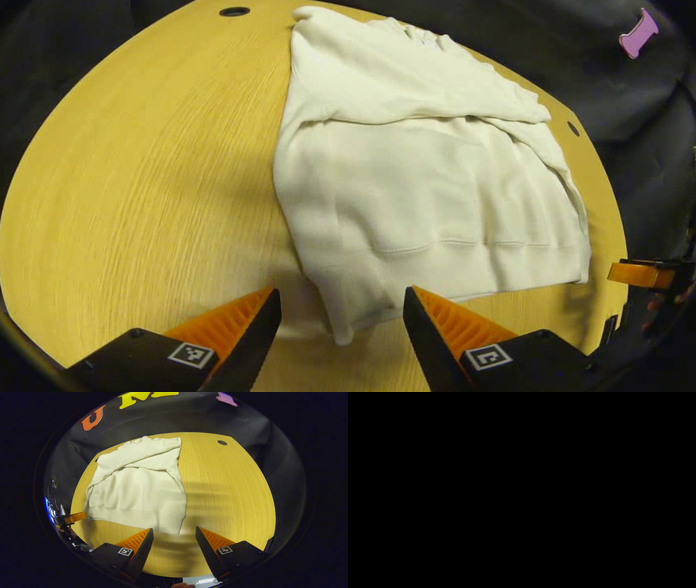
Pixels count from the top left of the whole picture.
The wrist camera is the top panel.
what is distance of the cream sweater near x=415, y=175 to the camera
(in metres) 0.197 m
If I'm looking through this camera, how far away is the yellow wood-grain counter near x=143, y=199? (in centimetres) 14.4 cm
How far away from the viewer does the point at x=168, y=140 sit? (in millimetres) 169 mm
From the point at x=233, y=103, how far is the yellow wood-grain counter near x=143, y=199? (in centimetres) 12.3 cm
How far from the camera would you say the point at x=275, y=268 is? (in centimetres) 15.3 cm
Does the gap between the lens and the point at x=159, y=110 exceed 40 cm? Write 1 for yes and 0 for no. 0
